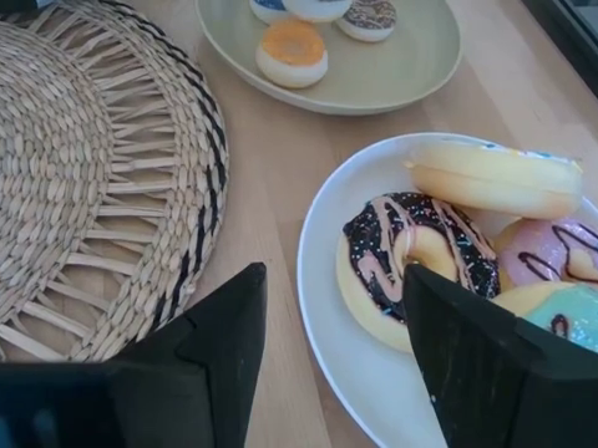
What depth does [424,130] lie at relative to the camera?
284mm

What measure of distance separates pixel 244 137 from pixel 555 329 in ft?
0.626

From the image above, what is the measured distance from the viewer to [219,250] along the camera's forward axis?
216mm

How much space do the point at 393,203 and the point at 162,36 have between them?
20.3cm

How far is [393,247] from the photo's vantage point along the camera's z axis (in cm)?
19.7

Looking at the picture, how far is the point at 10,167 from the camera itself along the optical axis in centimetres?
21.4

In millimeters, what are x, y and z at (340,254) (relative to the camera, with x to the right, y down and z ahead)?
(20, 15, 199)

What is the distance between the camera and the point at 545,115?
12.29 inches

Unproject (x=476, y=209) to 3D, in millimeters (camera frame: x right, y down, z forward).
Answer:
(91, -7, 210)

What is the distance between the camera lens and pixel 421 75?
0.297 meters

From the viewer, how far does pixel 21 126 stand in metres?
0.227

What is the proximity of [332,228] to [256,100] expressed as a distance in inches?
4.40

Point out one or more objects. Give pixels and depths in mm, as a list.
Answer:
- white plate (324, 299): 200 mm

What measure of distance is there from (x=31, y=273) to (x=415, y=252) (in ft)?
0.609

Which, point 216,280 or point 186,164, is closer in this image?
point 216,280

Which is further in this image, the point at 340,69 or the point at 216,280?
the point at 340,69

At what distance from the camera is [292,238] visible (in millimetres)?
226
